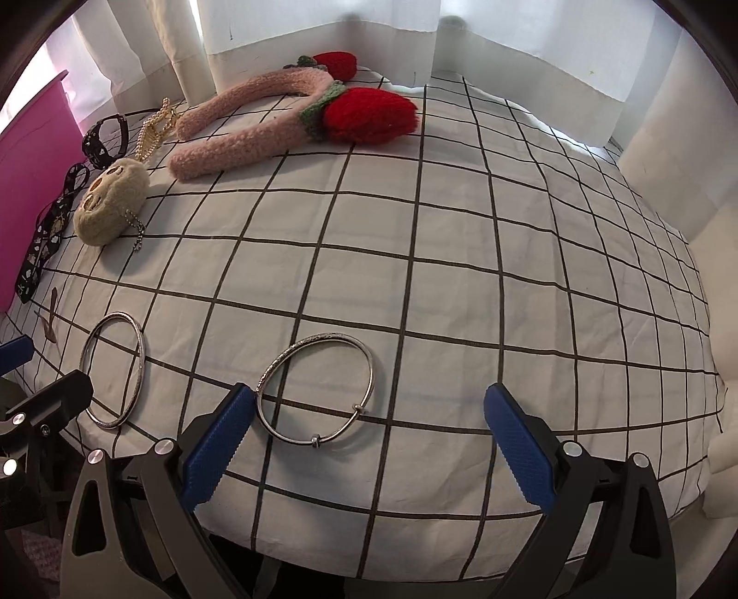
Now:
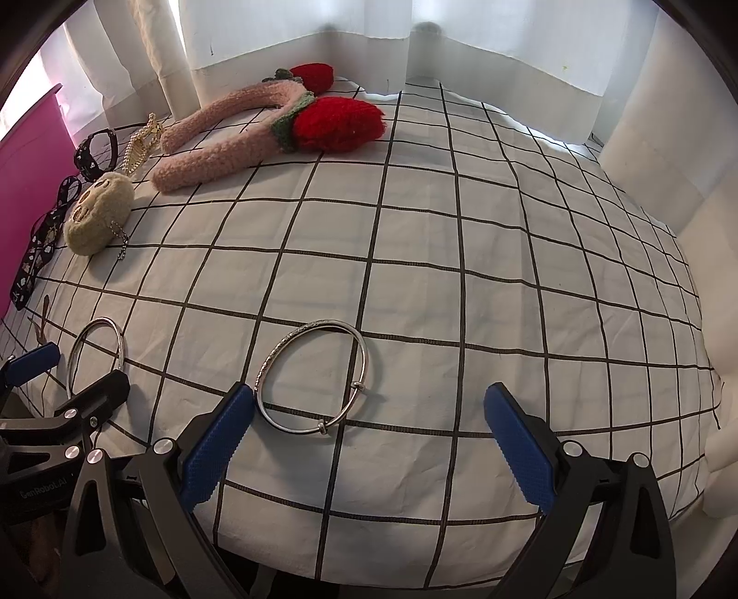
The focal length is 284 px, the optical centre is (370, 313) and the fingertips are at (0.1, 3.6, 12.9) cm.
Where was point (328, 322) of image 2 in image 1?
[373, 322]
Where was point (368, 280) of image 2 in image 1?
[410, 279]
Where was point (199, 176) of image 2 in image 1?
[222, 164]
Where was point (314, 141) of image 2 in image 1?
[346, 132]
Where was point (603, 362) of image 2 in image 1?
[622, 365]
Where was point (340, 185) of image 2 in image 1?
[375, 179]
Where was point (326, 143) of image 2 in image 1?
[359, 135]
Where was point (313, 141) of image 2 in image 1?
[345, 132]
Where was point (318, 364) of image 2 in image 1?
[362, 365]
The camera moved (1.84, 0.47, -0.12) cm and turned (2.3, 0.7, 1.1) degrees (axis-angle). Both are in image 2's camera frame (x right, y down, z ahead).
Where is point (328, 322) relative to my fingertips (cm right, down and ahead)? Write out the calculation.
Match in image 1: (373, 322)
Lens distortion: small
Corrected for the turn = (373, 322) rotated by (-2.3, -0.7, -1.1) degrees = (370, 333)
Disparity in x = 370 − 328 = 42 px
Pixels from centre = 370 − 370 = 0 px
Depth = (focal length × move right − pixels from centre × move ahead) / disparity = (284 × 1.84 − 0 × (-0.12)) / 42 = (522.56 − 0) / 42 = 522.56 / 42 = 12.4 cm
Right of the camera = (x − centre x) × depth / focal length = (328 − 370) × 12.4 / 284 = -1.8 cm
Down from the camera = (y − centre y) × depth / focal length = (322 − 313) × 12.4 / 284 = 0.4 cm
From the fingertips = (right, down, depth) − fingertips = (-1.8, 0.4, 12.4) − (0.1, 3.6, 12.9) = (-1.9, -3.2, -0.5) cm
Would the fingertips close on that exact spot? no
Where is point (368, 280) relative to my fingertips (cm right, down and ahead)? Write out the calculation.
Match in image 1: (410, 279)
Lens distortion: small
Corrected for the turn = (410, 279) rotated by (-2.3, -0.7, -1.1) degrees = (406, 290)
Disparity in x = 406 − 368 = 38 px
Pixels from centre = 406 − 370 = 36 px
Depth = (focal length × move right − pixels from centre × move ahead) / disparity = (284 × 1.84 − 36 × (-0.12)) / 38 = (522.56 − (-4.32)) / 38 = 526.88 / 38 = 13.9 cm
Right of the camera = (x − centre x) × depth / focal length = (368 − 370) × 13.9 / 284 = -0.1 cm
Down from the camera = (y − centre y) × depth / focal length = (280 − 313) × 13.9 / 284 = -1.6 cm
From the fingertips = (right, down, depth) − fingertips = (-0.1, -1.6, 13.9) − (0.1, 3.6, 12.9) = (-0.2, -5.2, 1.0) cm
Would the fingertips close on that exact spot? no
